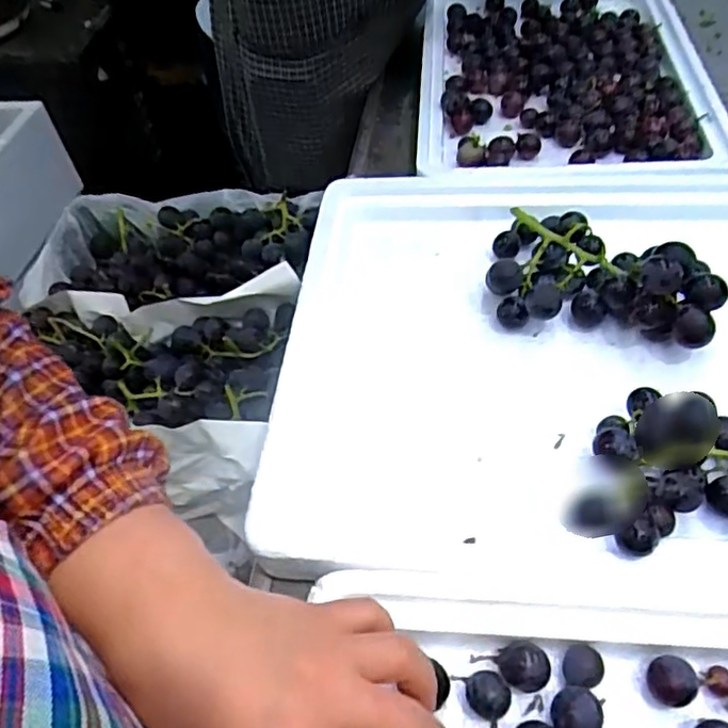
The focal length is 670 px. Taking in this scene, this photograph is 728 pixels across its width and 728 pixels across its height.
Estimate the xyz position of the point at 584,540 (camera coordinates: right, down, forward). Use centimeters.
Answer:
(12.9, 10.3, 39.2)

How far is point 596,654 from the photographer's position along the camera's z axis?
362mm

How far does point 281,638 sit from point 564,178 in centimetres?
46.1

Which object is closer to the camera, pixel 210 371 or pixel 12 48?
pixel 210 371

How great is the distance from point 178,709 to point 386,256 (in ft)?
1.33

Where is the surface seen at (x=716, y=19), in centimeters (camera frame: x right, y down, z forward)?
(46.6, -45.5, 84.9)

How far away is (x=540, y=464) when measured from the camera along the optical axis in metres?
0.45

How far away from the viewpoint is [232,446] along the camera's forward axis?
1.938 ft

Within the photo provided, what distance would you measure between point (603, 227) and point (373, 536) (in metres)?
0.35

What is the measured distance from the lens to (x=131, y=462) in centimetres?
31.7

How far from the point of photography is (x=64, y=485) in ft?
0.96

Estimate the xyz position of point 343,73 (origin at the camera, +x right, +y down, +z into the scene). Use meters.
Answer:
(-0.023, -0.336, 0.762)

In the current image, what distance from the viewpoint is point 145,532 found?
295 millimetres

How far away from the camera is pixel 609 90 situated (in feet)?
2.31

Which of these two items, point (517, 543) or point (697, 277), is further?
point (697, 277)

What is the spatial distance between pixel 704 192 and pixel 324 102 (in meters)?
0.43

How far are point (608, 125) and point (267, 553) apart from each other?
21.08 inches

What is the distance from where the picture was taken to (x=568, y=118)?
673 millimetres

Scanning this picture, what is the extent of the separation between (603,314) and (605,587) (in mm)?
216

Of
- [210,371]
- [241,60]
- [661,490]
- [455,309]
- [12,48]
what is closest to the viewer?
[661,490]

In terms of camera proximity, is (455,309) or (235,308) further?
(235,308)

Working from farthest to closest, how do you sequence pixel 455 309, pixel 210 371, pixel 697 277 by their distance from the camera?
pixel 210 371
pixel 455 309
pixel 697 277

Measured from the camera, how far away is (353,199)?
614 mm
